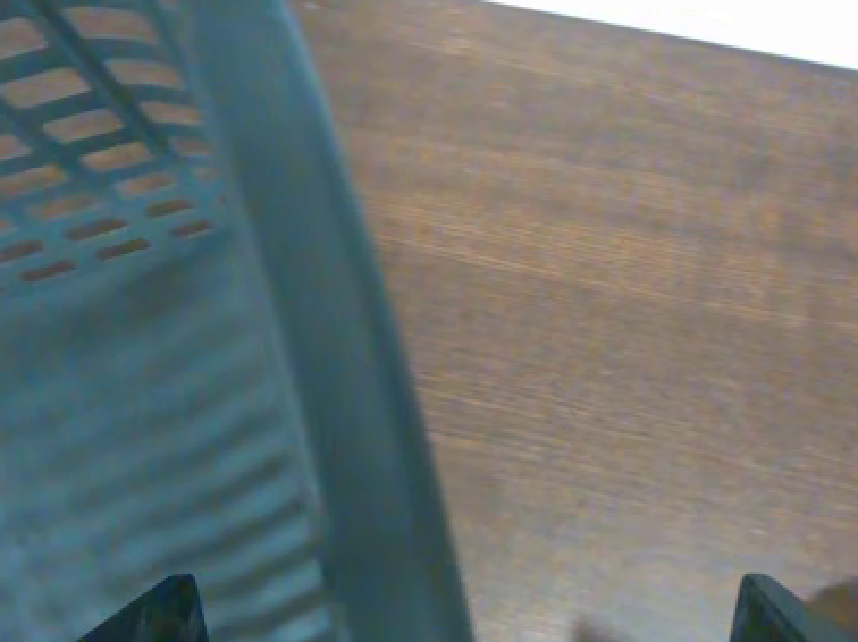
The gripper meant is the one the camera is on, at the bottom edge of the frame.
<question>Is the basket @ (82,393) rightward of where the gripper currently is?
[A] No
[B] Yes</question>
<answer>A</answer>
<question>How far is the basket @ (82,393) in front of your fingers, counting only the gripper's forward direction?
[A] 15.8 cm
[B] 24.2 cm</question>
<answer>B</answer>
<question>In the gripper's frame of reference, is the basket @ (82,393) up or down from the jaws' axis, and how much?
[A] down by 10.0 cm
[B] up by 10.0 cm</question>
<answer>A</answer>
